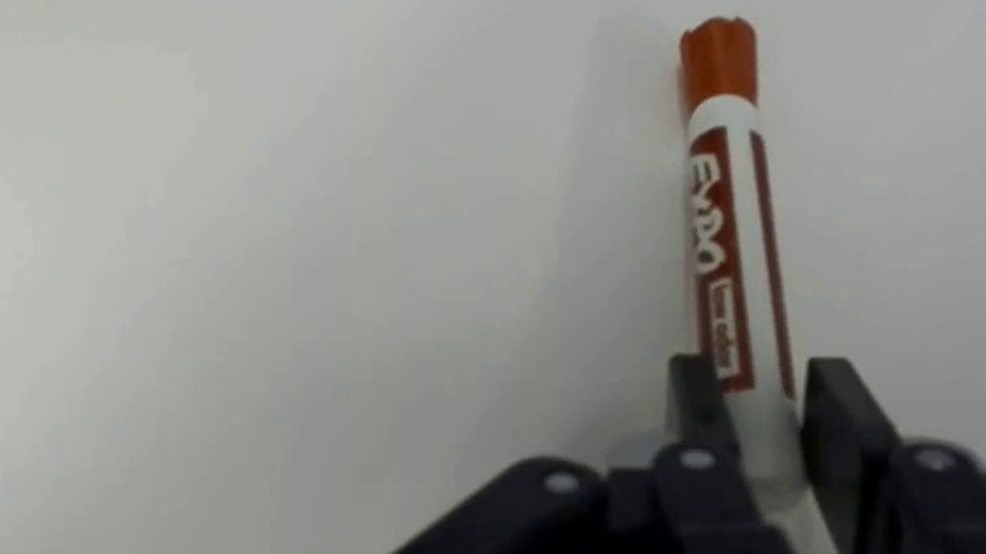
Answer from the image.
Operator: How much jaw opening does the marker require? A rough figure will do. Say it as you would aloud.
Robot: Seventeen millimetres
